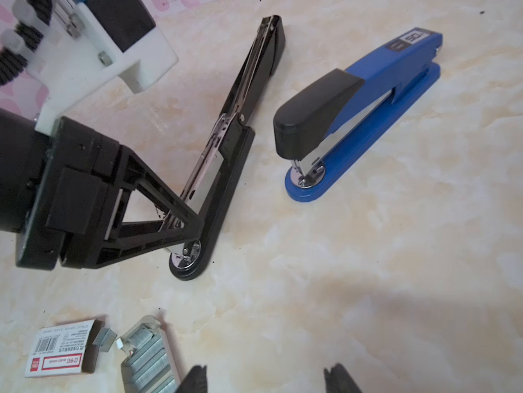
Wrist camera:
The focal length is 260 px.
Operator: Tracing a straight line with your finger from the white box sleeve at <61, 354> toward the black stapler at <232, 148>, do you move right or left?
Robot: right
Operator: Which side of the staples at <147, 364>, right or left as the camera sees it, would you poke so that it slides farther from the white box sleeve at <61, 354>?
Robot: left
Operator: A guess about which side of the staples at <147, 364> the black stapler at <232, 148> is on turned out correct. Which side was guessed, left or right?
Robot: right
